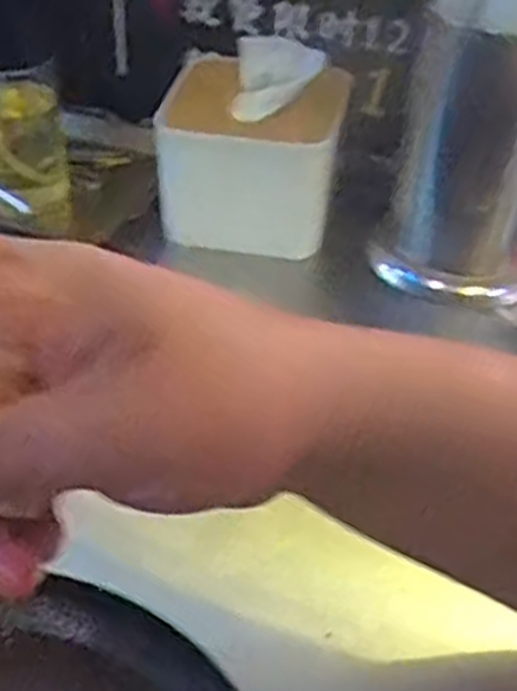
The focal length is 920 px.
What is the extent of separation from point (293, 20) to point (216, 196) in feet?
0.518

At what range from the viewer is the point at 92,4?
677 mm

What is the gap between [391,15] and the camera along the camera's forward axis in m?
0.639

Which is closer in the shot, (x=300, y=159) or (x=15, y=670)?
(x=15, y=670)

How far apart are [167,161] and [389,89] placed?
0.188 metres

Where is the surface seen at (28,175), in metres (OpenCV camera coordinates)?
(-0.158, -0.116, 0.633)

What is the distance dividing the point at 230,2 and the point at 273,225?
0.588ft

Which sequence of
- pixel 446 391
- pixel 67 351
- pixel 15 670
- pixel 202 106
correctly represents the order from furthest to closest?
pixel 202 106 > pixel 15 670 > pixel 446 391 > pixel 67 351

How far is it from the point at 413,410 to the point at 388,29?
0.443m

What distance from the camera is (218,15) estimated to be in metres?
0.659

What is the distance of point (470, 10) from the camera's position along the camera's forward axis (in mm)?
721

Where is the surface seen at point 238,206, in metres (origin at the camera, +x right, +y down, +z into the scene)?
(-0.013, -0.085, 0.574)

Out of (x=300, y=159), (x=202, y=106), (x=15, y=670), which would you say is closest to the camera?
(x=15, y=670)

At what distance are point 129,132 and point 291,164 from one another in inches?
7.94

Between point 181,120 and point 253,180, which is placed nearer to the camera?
point 253,180

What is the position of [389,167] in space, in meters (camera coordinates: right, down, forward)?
(0.094, -0.128, 0.685)

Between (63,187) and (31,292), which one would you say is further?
(63,187)

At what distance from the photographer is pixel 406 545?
30.3cm

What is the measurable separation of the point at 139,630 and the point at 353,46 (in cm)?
45.9

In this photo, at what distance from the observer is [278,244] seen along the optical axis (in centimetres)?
58.5

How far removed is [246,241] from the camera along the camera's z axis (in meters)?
0.588

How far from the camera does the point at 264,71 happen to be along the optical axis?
60.7 centimetres

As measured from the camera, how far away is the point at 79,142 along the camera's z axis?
2.242 ft
